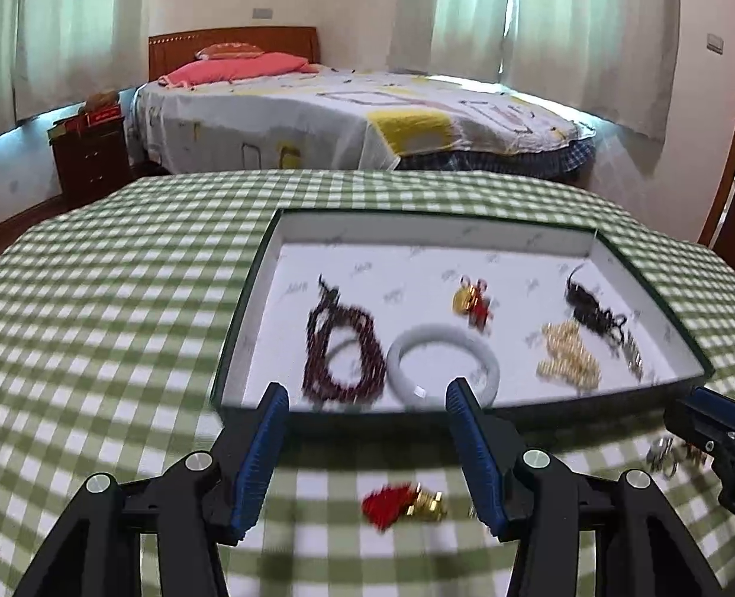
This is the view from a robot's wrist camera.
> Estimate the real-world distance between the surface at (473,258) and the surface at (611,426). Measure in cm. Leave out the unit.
19.2
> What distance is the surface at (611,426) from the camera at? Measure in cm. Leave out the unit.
18.0
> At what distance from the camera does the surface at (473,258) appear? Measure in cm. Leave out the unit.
32.2
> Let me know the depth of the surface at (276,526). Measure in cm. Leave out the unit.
13.5
